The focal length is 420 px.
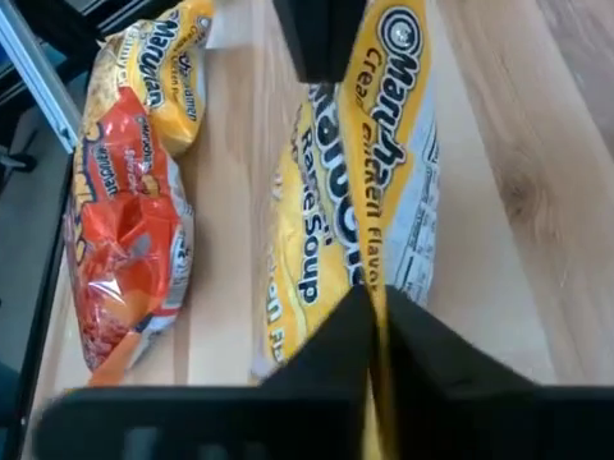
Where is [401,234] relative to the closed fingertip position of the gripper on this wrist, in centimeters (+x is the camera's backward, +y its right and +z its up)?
(-0.6, 0.9, 1.8)

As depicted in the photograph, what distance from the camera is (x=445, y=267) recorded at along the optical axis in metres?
0.174

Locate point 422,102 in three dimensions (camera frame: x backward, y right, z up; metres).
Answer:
(-0.124, 0.036, 0.039)

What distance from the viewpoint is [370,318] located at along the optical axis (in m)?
0.083

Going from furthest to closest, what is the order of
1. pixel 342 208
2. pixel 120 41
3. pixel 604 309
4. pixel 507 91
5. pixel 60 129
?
pixel 60 129 → pixel 120 41 → pixel 507 91 → pixel 604 309 → pixel 342 208

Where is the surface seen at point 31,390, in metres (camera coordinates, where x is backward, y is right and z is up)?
(-0.290, -0.187, -0.109)

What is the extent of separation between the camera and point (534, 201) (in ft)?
0.540

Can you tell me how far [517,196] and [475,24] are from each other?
102 millimetres

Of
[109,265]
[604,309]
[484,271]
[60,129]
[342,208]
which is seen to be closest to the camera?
[342,208]

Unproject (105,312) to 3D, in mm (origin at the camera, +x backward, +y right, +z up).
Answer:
(-223, -106, -44)

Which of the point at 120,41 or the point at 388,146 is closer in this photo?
the point at 388,146

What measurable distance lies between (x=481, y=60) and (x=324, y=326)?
0.180 metres

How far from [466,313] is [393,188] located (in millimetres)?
77

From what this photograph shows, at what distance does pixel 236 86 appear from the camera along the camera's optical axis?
0.300m

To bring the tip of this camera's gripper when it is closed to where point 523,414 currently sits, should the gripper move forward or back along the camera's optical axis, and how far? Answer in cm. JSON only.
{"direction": "back", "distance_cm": 7.4}

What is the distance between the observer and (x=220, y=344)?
221 mm

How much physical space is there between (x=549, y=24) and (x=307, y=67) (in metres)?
0.159

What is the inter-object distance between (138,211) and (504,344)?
7.39 inches

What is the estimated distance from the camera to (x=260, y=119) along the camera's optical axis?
10.71 inches

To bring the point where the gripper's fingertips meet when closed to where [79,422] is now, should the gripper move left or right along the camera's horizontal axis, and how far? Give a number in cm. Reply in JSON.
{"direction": "left", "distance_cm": 3.7}

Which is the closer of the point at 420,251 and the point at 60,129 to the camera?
the point at 420,251

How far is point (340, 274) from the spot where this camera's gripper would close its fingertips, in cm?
1.2

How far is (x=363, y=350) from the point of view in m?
0.069

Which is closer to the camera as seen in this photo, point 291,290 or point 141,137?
point 291,290

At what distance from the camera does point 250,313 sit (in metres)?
0.218

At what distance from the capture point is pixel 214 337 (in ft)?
0.736

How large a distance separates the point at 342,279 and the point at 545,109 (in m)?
0.132
